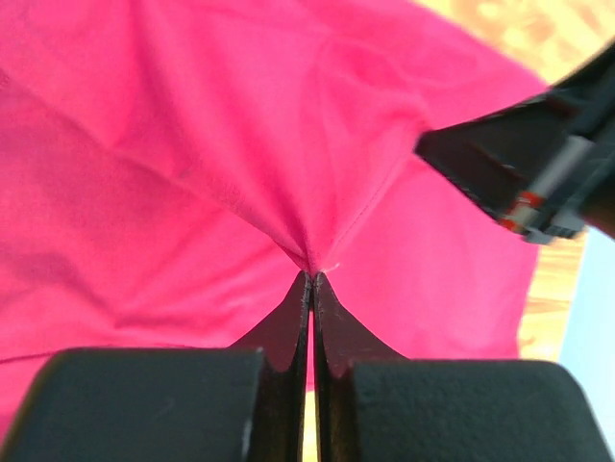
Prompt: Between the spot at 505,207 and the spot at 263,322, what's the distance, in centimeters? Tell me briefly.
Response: About 14.5 cm apart.

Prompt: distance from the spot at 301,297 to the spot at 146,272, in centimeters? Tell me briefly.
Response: Around 13.7 cm, point to point.

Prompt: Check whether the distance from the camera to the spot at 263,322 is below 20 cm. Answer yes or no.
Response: yes

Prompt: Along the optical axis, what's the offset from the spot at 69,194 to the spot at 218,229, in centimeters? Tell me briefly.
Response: Roughly 4.7 cm farther from the camera.

